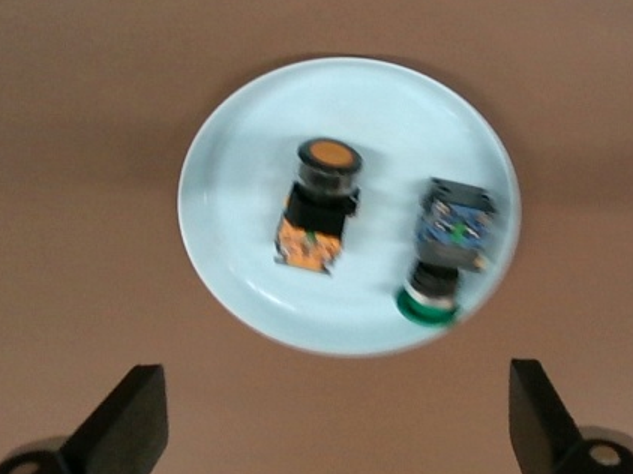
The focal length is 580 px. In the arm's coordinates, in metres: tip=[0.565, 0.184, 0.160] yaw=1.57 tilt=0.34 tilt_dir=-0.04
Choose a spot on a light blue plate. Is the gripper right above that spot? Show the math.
Light blue plate: at (414, 131)
Spot straight below the gripper: (361, 139)
Offset right in the image ~ 0.029 m
Offset up in the image ~ 0.005 m
Image right, in the arm's axes = (cos(yaw), sin(yaw)) = (cos(1.57), sin(1.57)) = (0.001, 1.000)
Image up, in the arm's axes = (-sin(yaw), cos(yaw)) = (-1.000, 0.001)
Move = offset right * image right + offset up * image up = 0.029 * (0.001, 1.000) + 0.005 * (-1.000, 0.001) = (-0.005, 0.029) m
New position = tip + move = (0.565, 0.184) + (-0.005, 0.029) = (0.560, 0.213) m
Distance to move = sqrt((-0.005)**2 + 0.029**2) = 0.029 m
Lined up (within 0.02 m)? 0.029 >= 0.02, so no
